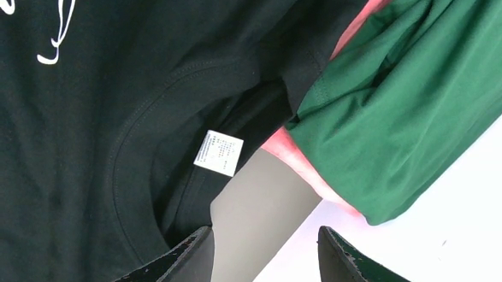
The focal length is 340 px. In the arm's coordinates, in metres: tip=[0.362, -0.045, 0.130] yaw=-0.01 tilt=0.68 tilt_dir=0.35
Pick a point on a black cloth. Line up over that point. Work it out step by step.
Black cloth: at (121, 71)
Spot straight below the gripper: (167, 138)
Gap right in the picture ≈ -0.017 m
Gap up in the picture ≈ 0.047 m
Picture right, in the arm's axes = (cos(yaw), sin(yaw)) = (cos(-0.01), sin(-0.01)) = (1.000, -0.010)
Picture up, in the arm's axes = (-sin(yaw), cos(yaw)) = (0.010, 1.000)
Move = gap right × picture right + gap up × picture up = -0.017 × (1.000, -0.010) + 0.047 × (0.010, 1.000) = (-0.017, 0.047) m
New position = tip + move = (0.362, -0.045) + (-0.017, 0.047) = (0.345, 0.002) m
Length of the move = √((-0.017)² + 0.047²) = 0.050 m
Lined up to begin with (within 0.02 m)? 0.050 ≥ 0.02, so no
